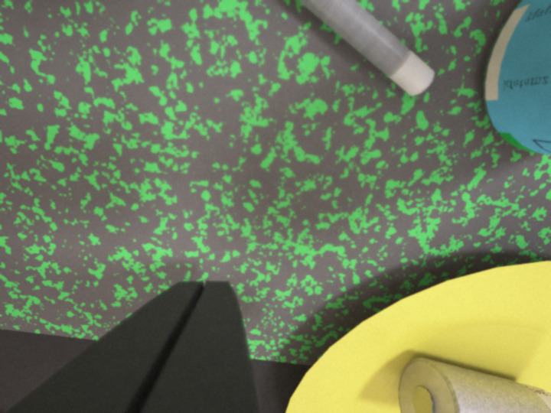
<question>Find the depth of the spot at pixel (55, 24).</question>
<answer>Depth: 2.9 inches.</answer>
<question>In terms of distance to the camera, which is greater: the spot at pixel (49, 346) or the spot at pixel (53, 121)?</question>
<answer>The spot at pixel (49, 346) is deeper.</answer>
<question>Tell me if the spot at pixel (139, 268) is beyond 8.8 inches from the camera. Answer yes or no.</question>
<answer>No</answer>
